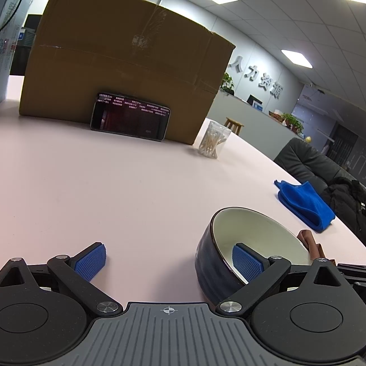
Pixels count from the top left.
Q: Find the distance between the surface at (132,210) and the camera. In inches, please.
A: 8.8 in
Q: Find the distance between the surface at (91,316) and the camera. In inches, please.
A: 2.2 in
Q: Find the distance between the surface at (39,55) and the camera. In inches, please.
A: 10.7 in
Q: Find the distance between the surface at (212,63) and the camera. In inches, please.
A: 17.2 in
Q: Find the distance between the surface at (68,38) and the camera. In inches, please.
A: 11.0 in
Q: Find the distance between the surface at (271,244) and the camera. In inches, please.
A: 7.2 in
